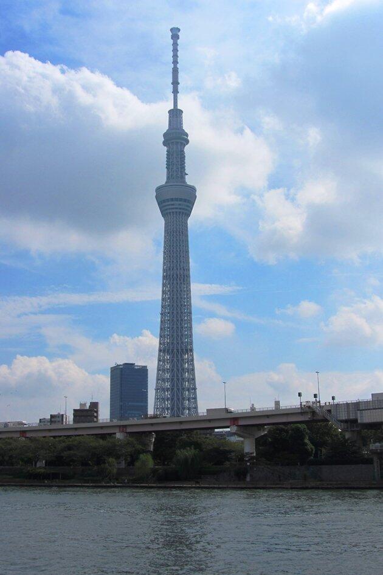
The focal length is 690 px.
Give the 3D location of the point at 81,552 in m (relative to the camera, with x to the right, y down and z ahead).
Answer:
(-6.45, 15.57, 40.34)

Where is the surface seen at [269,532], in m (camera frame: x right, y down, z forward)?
(5.11, 16.18, 45.25)

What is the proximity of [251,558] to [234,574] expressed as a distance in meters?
3.63

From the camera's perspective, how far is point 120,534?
46.6m

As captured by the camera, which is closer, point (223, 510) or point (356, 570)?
point (356, 570)

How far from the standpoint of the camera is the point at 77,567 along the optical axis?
36062 millimetres

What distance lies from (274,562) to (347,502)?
28.0 m

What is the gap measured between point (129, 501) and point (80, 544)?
26.6 metres

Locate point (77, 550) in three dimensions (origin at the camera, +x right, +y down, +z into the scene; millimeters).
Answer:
(-6807, 15702, 40969)

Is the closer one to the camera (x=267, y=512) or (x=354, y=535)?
(x=354, y=535)

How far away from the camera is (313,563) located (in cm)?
3606

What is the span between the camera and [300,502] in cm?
6278

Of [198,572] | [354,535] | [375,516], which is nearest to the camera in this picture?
[198,572]

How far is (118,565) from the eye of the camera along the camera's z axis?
3634 cm

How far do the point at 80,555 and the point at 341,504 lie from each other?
29.1 m

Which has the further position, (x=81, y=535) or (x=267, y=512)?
(x=267, y=512)

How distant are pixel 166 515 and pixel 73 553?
16431mm

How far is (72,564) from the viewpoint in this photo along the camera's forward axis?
3666cm

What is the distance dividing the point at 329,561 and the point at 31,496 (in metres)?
49.9

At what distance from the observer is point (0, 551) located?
1628 inches

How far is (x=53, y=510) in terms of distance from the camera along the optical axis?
61.6 metres

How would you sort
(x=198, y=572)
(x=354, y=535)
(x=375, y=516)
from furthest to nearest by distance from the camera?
(x=375, y=516)
(x=354, y=535)
(x=198, y=572)

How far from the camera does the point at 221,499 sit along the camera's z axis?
67750 millimetres
